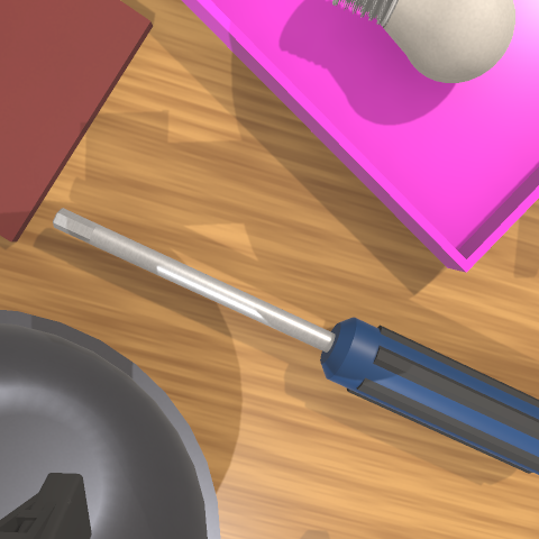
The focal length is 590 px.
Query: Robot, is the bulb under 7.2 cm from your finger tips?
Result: no
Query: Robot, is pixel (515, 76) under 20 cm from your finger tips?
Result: yes
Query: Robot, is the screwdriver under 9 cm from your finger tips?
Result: yes
